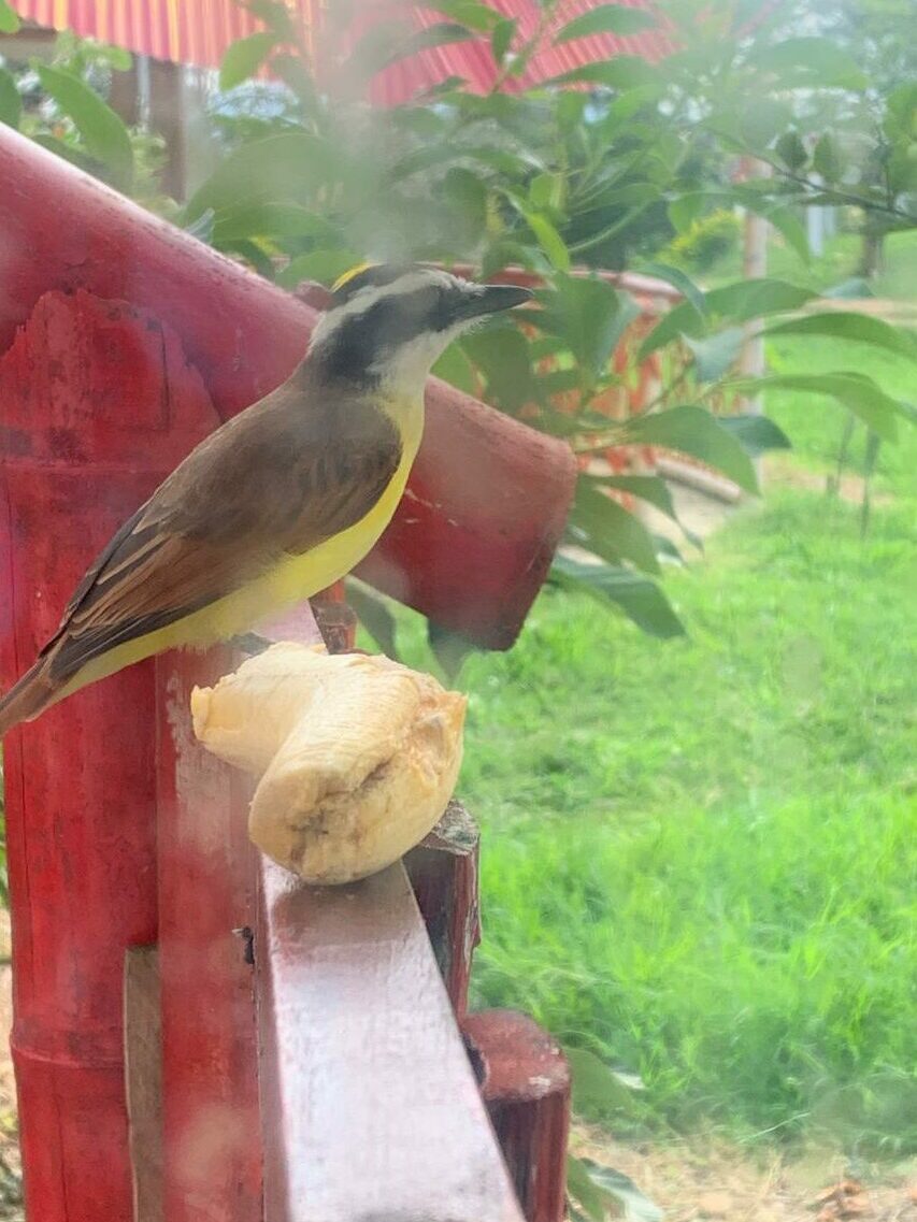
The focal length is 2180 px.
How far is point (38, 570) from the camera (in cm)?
76.2
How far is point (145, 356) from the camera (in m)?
0.741
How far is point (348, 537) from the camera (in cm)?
81.1
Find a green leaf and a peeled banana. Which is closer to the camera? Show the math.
Green leaf: at (268, 172), depth ≈ 93.7 cm
Peeled banana: at (335, 756), depth ≈ 57.5 cm
Depths: 57.5 < 93.7
Closer to the camera: peeled banana
